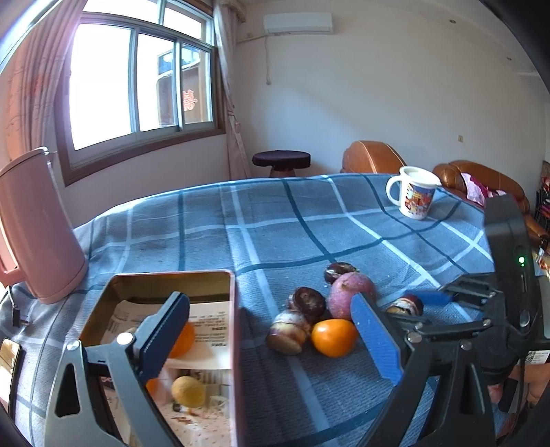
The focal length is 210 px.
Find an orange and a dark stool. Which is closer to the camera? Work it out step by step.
Orange: pixel (333, 337), depth ≈ 14.8 cm
Dark stool: pixel (283, 162), depth ≈ 194.3 cm
Depths: 14.8 < 194.3
Answer: orange
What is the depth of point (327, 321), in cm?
16.3
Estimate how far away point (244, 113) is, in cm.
223.5
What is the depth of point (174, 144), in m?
1.40
